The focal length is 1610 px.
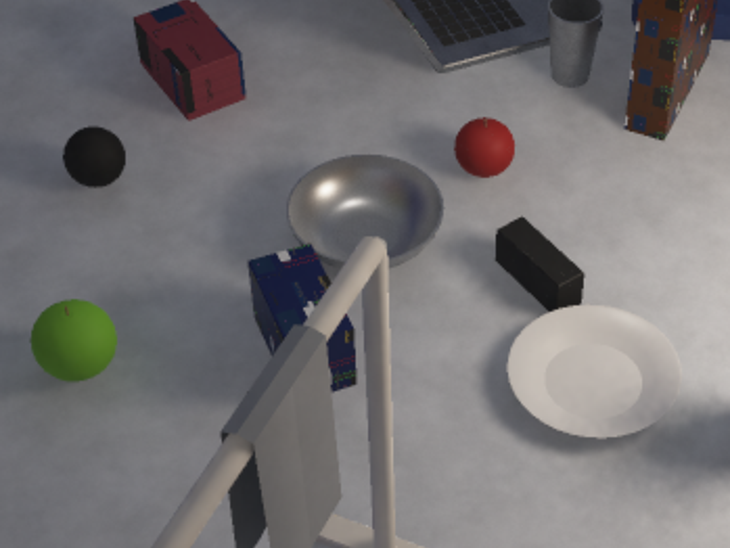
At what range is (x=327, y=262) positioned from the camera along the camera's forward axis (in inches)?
66.92

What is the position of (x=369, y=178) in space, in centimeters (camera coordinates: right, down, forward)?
(0.5, -10.5, 180.4)

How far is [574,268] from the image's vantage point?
166.4cm

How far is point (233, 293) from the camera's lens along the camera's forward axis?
1.720m

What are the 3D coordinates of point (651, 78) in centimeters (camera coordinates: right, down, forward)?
(32.4, -22.2, 181.6)

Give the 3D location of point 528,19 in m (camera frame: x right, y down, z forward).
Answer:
(0.203, -0.316, 2.014)

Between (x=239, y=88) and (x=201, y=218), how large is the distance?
20.0cm

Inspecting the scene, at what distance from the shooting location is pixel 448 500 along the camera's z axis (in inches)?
60.04

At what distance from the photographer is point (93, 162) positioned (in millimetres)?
1791

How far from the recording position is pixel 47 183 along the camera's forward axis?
1845 millimetres

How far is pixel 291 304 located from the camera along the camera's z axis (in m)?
1.590

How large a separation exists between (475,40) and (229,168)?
0.358m

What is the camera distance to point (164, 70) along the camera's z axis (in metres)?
1.912

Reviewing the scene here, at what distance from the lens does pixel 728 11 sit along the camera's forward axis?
6.671ft
